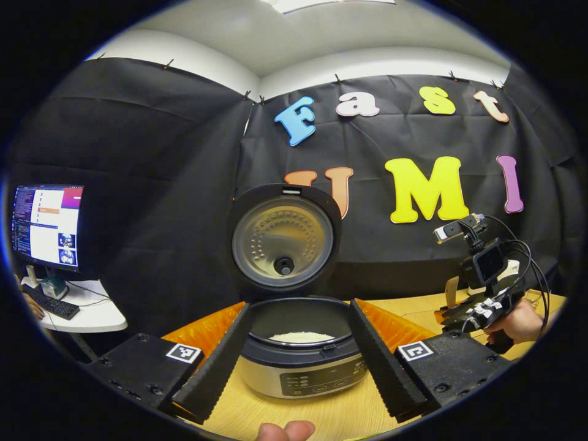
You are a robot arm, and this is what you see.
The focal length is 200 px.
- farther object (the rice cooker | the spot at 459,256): The spot at 459,256.
